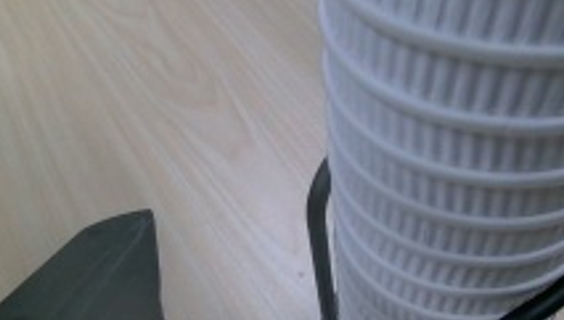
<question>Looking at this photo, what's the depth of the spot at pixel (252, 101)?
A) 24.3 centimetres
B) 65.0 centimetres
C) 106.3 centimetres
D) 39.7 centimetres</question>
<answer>D</answer>
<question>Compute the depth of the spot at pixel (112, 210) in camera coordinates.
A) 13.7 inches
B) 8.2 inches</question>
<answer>A</answer>
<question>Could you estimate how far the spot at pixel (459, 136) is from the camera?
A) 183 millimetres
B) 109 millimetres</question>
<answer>B</answer>
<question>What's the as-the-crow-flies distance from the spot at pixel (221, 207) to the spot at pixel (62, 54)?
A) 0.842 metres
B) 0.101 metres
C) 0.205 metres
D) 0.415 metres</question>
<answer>C</answer>
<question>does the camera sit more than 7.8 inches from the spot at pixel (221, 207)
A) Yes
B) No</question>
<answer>A</answer>
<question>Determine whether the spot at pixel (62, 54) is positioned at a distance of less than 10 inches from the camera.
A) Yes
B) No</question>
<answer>B</answer>
